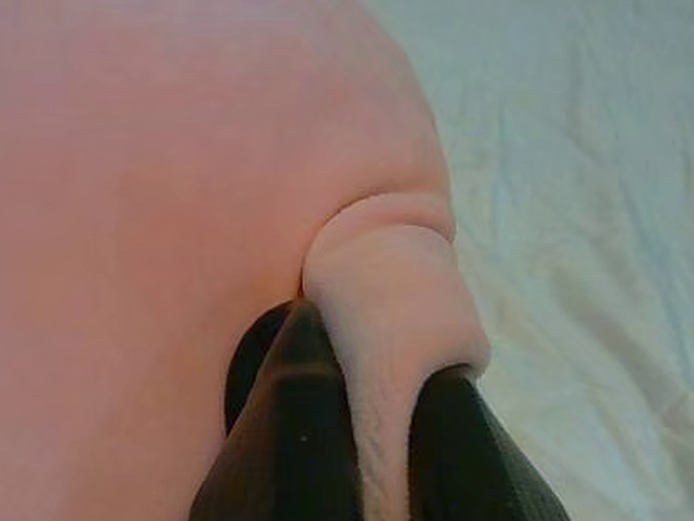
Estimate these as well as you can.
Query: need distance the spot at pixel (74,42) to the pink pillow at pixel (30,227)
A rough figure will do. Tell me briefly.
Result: It comes to 38 mm.
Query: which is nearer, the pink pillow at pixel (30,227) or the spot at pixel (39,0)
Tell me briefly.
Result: It looks like the pink pillow at pixel (30,227) is nearer.
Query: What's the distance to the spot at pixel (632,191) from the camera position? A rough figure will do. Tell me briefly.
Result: Around 498 mm.
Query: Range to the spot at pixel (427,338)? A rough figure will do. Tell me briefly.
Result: It's 75 mm away.
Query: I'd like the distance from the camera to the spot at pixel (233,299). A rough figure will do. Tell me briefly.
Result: It's 99 mm away.
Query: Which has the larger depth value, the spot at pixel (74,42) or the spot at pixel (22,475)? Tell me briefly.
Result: The spot at pixel (74,42), by depth.
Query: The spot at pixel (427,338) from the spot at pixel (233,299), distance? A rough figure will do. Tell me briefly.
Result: About 35 mm, straight-line.
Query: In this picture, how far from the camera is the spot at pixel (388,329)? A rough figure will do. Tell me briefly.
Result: Estimated at 75 mm.
